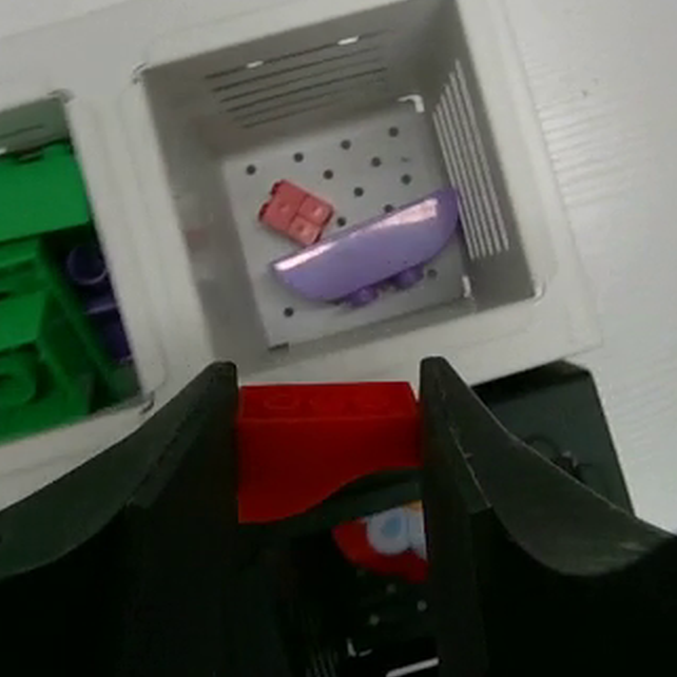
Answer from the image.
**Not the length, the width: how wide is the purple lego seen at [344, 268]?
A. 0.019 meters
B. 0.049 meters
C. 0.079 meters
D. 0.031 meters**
A

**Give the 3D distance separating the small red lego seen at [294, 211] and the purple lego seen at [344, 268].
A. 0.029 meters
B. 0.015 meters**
A

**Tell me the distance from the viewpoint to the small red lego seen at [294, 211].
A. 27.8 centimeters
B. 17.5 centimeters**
A

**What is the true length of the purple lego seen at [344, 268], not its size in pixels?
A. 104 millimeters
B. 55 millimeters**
B

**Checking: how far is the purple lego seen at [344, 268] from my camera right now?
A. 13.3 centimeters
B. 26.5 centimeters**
B

